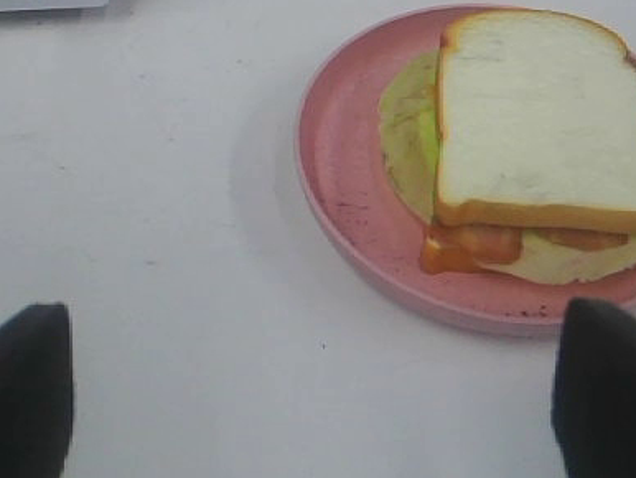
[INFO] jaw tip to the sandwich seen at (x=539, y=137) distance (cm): 29.4
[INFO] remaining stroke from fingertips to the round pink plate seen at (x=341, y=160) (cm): 31.1
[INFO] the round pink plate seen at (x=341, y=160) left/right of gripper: right
